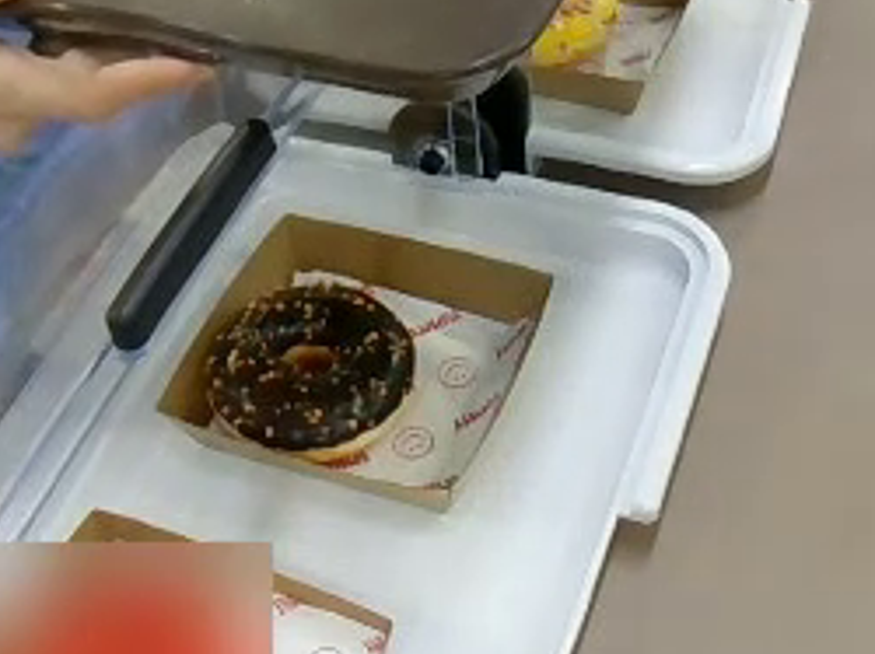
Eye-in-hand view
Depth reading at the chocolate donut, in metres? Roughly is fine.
Approximately 0.55 m.
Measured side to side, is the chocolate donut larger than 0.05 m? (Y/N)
Y.
